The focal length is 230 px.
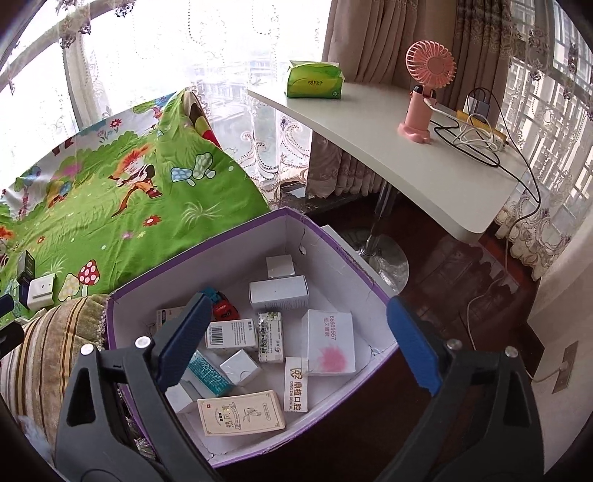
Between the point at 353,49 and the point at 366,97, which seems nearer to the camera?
the point at 366,97

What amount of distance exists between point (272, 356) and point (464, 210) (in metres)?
0.302

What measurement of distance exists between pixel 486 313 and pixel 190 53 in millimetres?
1705

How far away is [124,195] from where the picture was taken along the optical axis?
1.223 feet

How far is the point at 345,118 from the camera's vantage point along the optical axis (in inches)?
15.18

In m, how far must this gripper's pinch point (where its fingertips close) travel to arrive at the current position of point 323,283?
0.228

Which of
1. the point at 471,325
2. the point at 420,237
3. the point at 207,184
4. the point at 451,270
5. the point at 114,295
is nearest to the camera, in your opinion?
the point at 114,295

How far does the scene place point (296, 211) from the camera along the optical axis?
32.2 cm

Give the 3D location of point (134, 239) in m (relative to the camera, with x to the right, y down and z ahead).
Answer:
(-0.260, 0.014, 0.289)

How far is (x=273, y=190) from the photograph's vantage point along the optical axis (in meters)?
1.021

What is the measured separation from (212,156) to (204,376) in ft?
1.151

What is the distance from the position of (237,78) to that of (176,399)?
2.806 feet

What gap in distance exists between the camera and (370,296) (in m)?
0.258

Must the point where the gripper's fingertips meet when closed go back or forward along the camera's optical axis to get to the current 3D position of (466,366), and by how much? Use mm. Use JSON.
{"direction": "back", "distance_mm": 78}

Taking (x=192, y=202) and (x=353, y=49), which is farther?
(x=353, y=49)

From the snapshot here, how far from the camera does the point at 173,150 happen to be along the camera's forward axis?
0.414 m

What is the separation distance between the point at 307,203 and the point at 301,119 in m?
0.770

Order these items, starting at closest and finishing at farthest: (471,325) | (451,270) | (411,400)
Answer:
(411,400) < (471,325) < (451,270)

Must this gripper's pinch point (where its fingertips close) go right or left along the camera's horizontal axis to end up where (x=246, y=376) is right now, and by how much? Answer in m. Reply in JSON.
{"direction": "left", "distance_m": 0.067}

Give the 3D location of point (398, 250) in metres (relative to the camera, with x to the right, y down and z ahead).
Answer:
(0.500, 0.104, 1.085)

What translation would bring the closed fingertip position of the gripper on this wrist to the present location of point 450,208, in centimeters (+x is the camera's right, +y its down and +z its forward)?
(16.7, -6.1, 8.6)

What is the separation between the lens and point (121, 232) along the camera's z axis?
0.988ft

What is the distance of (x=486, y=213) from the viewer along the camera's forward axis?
21.6 cm

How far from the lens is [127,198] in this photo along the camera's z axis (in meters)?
0.363

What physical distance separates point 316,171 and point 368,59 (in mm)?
561

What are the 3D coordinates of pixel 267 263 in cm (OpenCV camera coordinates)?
(-5.1, 5.2, 35.2)

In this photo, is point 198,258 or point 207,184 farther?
point 207,184
